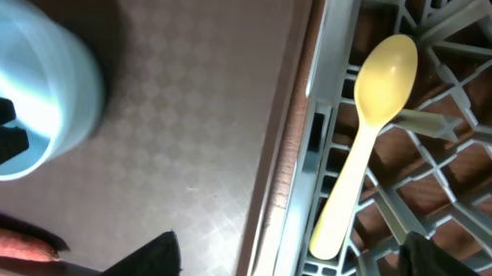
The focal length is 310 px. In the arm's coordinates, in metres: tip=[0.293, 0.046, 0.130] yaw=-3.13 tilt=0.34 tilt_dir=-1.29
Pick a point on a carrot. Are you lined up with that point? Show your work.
Carrot: at (4, 242)
Going straight down, the gripper lands at: (295, 215)
Error right in the image ~ -0.244 m
Error up in the image ~ -0.061 m
Image right, in the arm's axes = (cos(yaw), sin(yaw)) = (cos(-3.13), sin(-3.13)) = (-1.000, -0.012)
Image up, in the arm's axes = (-sin(yaw), cos(yaw)) = (0.012, -1.000)
Move = error right * image right + error up * image up = -0.244 * (-1.000, -0.012) + (-0.061) * (0.012, -1.000) = (0.243, 0.064) m
Target = tip + move = (0.293, 0.046) + (0.243, 0.064) = (0.536, 0.110) m
Length of the move = sqrt(0.243**2 + 0.064**2) = 0.251 m
Lined up (within 0.02 m)? 0.251 >= 0.02, so no
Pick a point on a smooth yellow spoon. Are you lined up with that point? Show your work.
Smooth yellow spoon: at (387, 76)
Going straight down, the gripper lands at: (295, 215)
Error right in the image ~ 0.048 m
Error up in the image ~ 0.065 m
Image right, in the arm's axes = (cos(yaw), sin(yaw)) = (cos(-3.13), sin(-3.13)) = (-1.000, -0.012)
Image up, in the arm's axes = (-sin(yaw), cos(yaw)) = (0.012, -1.000)
Move = error right * image right + error up * image up = 0.048 * (-1.000, -0.012) + 0.065 * (0.012, -1.000) = (-0.047, -0.066) m
Target = tip + move = (0.293, 0.046) + (-0.047, -0.066) = (0.246, -0.020) m
Length of the move = sqrt((-0.047)**2 + (-0.066)**2) = 0.081 m
Lined up (within 0.02 m)? 0.081 >= 0.02, so no
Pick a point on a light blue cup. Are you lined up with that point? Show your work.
Light blue cup: at (67, 86)
Going straight down, the gripper lands at: (295, 215)
Error right in the image ~ -0.153 m
Error up in the image ~ 0.062 m
Image right, in the arm's axes = (cos(yaw), sin(yaw)) = (cos(-3.13), sin(-3.13)) = (-1.000, -0.012)
Image up, in the arm's axes = (-sin(yaw), cos(yaw)) = (0.012, -1.000)
Move = error right * image right + error up * image up = -0.153 * (-1.000, -0.012) + 0.062 * (0.012, -1.000) = (0.154, -0.060) m
Target = tip + move = (0.293, 0.046) + (0.154, -0.060) = (0.447, -0.014) m
Length of the move = sqrt(0.154**2 + (-0.060)**2) = 0.165 m
Lined up (within 0.02 m)? 0.165 >= 0.02, so no
